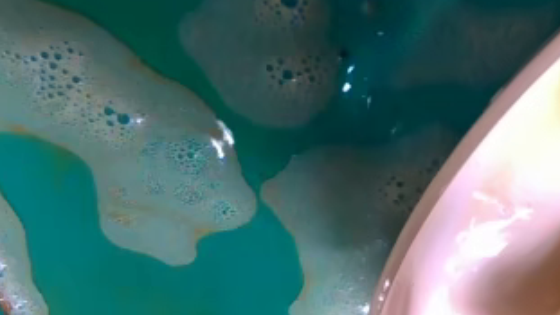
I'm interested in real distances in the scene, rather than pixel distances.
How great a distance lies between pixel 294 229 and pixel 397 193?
20 millimetres

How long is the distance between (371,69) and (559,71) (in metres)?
0.026

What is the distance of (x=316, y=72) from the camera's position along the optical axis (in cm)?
8.6

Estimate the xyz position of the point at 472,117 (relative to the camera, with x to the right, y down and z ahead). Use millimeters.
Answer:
(29, -6, 86)

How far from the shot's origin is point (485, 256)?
9.4 cm

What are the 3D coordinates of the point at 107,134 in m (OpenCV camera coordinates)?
(-0.027, -0.004, 0.098)

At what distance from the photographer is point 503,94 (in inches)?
3.22

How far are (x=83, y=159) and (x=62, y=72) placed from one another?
1.6cm

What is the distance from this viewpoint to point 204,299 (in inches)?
4.74

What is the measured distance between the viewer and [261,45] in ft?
0.278

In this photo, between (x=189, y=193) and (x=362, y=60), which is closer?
(x=362, y=60)

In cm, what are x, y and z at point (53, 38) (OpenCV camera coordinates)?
(-3.2, -1.7, 8.9)

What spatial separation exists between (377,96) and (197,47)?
0.027m

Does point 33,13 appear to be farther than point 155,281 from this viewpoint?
No

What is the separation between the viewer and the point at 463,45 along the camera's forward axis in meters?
0.079

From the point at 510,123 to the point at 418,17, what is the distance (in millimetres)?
21

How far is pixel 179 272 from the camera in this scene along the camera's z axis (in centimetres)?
11.7

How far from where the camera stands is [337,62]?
84 millimetres

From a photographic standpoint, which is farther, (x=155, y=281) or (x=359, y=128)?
(x=155, y=281)

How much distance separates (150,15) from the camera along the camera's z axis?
3.33 inches

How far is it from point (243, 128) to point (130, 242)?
0.035 m
